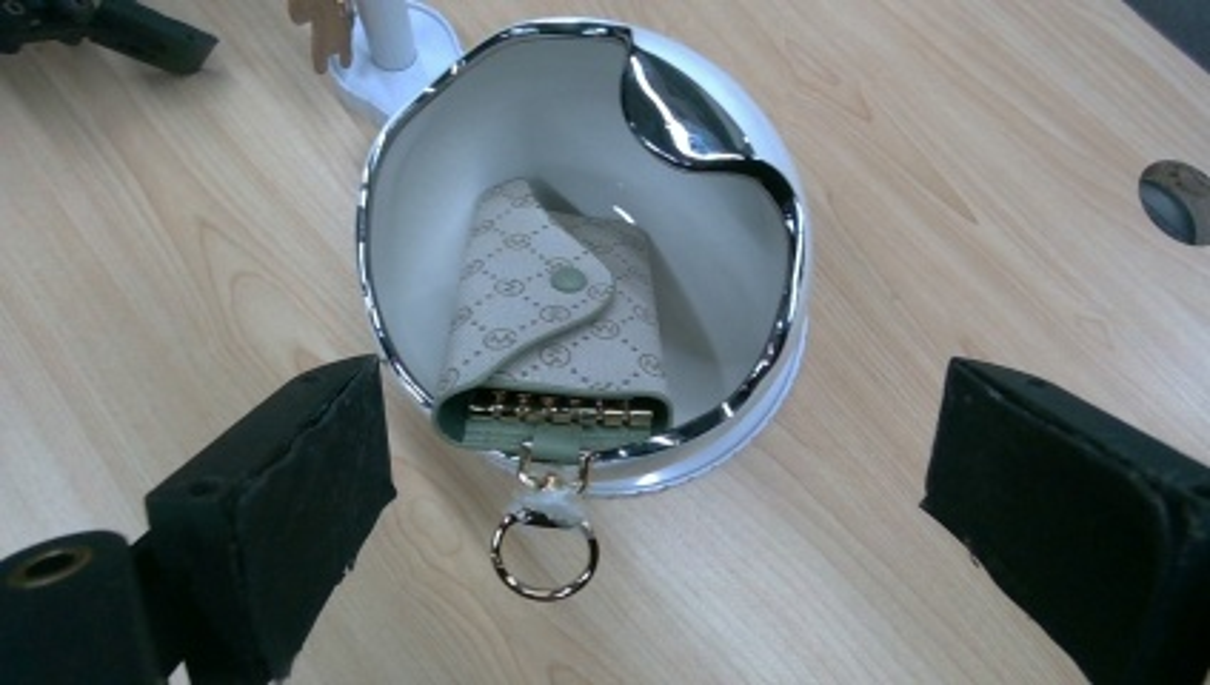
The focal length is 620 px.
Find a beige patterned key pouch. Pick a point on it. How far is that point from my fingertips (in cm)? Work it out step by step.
Where the fingertips would meet: at (653, 378), depth ~ 11.2 cm
Beige patterned key pouch: at (552, 389), depth ~ 16.1 cm
Ahead = object depth - fingertip depth = 16.1 - 11.2 = 4.9 cm
Right of the fingertips ~ -2.2 cm
Down from the fingertips ~ 0.6 cm
Distance = sqrt(ahead**2 + right**2 + down**2) = sqrt(4.9**2 + (-2.2)**2 + 0.6**2) = 5.4 cm
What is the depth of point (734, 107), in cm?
15.8
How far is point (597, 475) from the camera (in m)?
0.166
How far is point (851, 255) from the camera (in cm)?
28.5
